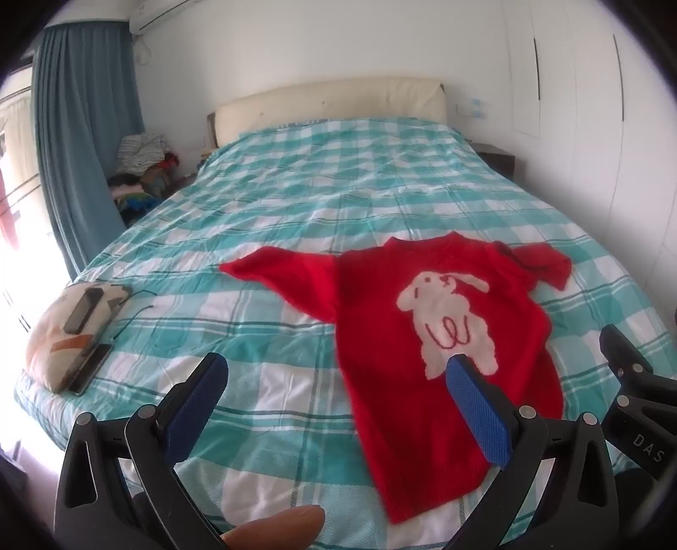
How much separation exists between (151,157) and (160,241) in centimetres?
154.1

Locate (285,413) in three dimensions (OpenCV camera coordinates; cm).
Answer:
(-6.2, 16.5, 28.6)

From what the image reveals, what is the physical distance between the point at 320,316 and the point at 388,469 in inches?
10.28

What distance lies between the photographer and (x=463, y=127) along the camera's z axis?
157.7 centimetres

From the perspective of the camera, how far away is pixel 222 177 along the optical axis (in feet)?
4.292

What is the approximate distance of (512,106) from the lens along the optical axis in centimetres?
136.3

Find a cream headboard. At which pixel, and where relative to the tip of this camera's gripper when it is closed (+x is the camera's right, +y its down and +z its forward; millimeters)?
(330, 102), offset (-31, -1188, 1279)

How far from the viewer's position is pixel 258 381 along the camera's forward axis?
1.078 ft

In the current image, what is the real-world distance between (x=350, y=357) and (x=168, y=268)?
0.557 meters

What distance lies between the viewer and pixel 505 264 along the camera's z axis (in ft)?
1.339

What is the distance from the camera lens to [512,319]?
0.340 metres

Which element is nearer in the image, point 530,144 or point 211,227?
point 211,227

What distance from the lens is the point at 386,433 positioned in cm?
25.0

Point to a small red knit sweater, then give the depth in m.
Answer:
(381,322), 0.382 m

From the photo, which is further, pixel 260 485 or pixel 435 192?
pixel 435 192

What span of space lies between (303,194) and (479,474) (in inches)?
35.41

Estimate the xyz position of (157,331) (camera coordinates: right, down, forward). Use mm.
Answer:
(-355, 103, 423)

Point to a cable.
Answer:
[131, 322]

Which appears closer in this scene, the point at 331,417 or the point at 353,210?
the point at 331,417

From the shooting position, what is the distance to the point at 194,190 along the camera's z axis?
4.019 ft
